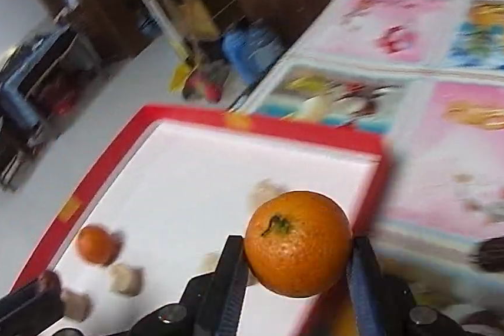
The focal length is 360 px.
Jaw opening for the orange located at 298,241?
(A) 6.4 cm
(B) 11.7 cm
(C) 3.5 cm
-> C
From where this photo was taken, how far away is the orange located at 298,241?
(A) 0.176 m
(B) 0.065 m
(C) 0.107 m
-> C
